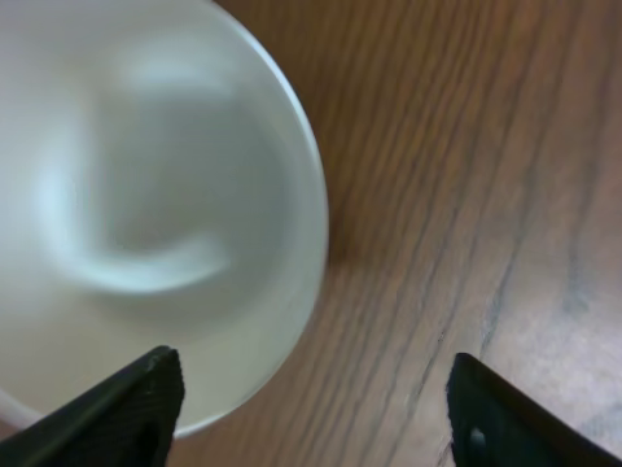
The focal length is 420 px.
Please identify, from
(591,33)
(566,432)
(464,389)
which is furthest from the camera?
(591,33)

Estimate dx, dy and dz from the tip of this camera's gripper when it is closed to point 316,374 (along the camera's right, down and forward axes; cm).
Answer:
(0.3, 1.6, 5.7)

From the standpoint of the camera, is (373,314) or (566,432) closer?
(566,432)

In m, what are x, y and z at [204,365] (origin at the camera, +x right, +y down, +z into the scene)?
(-0.036, 0.044, 0.141)

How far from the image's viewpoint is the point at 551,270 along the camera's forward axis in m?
0.138

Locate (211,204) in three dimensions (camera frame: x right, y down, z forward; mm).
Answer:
(-34, -10, 144)

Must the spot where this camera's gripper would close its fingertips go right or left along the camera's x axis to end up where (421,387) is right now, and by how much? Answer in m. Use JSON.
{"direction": "right", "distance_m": 0.039}

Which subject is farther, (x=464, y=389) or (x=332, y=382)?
(x=332, y=382)

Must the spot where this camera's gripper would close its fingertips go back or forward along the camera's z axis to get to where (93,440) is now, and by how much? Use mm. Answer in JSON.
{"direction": "back", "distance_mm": 31}

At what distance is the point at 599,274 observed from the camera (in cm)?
13.6

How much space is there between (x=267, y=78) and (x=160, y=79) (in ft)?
0.119

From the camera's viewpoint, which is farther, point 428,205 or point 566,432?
point 428,205

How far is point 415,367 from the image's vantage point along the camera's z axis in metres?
0.147

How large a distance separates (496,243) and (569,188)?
28mm

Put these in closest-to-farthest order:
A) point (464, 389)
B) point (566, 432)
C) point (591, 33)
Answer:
point (566, 432) < point (464, 389) < point (591, 33)

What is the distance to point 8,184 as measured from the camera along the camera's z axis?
0.139 meters

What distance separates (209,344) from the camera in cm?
14.3

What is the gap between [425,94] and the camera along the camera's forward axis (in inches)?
5.32

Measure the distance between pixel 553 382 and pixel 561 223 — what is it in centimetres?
5.4

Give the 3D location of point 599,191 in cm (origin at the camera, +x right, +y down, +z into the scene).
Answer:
(9.2, -1.3, 13.3)

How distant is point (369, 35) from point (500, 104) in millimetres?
47

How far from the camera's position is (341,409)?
152 millimetres

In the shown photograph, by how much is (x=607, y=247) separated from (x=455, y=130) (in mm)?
62

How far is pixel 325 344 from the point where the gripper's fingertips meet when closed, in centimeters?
5.5

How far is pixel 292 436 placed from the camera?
156mm

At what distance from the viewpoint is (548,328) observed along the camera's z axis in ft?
0.460

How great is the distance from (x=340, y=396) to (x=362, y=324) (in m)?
0.028
